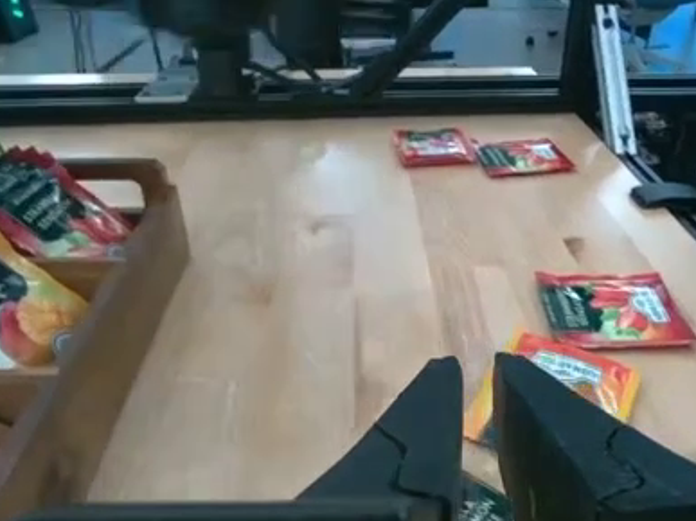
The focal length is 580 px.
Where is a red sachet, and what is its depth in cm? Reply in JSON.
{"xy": [605, 309], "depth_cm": 32.0}
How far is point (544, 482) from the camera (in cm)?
7.6
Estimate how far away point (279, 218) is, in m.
0.414
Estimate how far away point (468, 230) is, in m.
0.402
